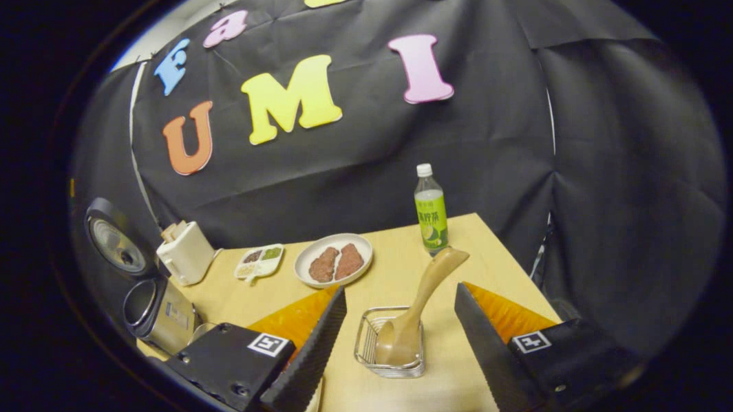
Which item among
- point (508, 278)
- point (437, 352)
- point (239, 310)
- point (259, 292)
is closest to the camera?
point (437, 352)

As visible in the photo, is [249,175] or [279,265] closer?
[279,265]

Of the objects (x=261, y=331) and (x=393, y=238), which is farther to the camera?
(x=393, y=238)

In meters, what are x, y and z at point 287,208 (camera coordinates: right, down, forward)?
(-0.286, 0.009, 0.758)

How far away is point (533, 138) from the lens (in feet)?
1.86

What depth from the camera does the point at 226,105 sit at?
616 millimetres

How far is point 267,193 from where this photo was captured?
0.74 metres

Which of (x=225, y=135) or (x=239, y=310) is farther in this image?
(x=225, y=135)

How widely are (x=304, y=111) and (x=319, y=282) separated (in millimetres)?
577

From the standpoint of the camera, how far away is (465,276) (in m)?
0.36

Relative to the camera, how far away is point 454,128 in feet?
2.01

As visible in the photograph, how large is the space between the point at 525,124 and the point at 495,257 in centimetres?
54.8

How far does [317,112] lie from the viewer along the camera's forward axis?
2.098 ft

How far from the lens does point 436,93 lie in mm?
579

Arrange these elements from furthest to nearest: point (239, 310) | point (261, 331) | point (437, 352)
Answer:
point (239, 310) → point (437, 352) → point (261, 331)

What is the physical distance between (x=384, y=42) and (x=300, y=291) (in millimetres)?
849

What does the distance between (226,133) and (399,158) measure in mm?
648

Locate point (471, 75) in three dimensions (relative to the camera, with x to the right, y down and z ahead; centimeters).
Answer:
(32.2, -48.7, 53.5)

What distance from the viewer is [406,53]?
0.54m

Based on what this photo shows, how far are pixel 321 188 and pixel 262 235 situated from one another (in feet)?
1.12

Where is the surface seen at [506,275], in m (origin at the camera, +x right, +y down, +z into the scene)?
(0.253, 0.149, 0.327)

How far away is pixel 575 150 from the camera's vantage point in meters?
0.45

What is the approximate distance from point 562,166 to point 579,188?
0.373 ft
